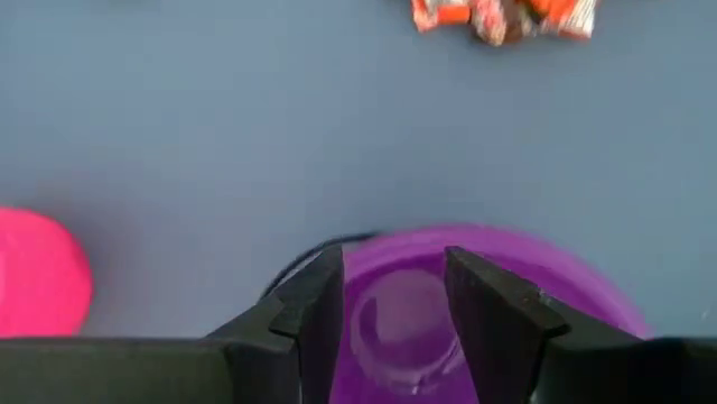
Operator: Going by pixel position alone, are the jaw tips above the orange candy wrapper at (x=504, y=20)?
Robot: No.
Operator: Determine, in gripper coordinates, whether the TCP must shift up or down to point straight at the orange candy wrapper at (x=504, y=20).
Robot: It's up in the gripper's frame.
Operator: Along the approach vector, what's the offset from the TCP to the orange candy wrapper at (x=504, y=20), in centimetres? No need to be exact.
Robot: Estimated 16 centimetres.
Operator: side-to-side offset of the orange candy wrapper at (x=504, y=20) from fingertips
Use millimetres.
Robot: 82 millimetres right, more or less.
